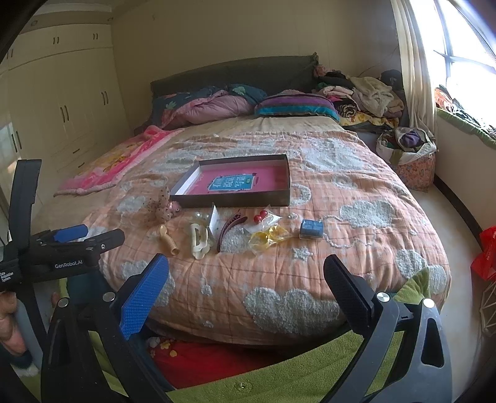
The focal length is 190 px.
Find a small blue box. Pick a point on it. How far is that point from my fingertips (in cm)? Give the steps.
Where the fingertips would meet: at (248, 255), depth ≈ 12.9 cm
Small blue box: at (312, 229), depth ≈ 32.3 cm
Forward = object depth - fingertip depth = 32.3 - 12.9 = 19.4 cm
Right of the fingertips ≈ 11.6 cm
Down from the fingertips ≈ 1.1 cm
Total distance = √(forward² + right² + down²) = √(19.4² + 11.6² + 1.1²) = 22.6 cm
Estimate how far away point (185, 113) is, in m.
1.383
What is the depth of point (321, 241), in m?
0.328
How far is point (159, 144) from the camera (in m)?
1.089
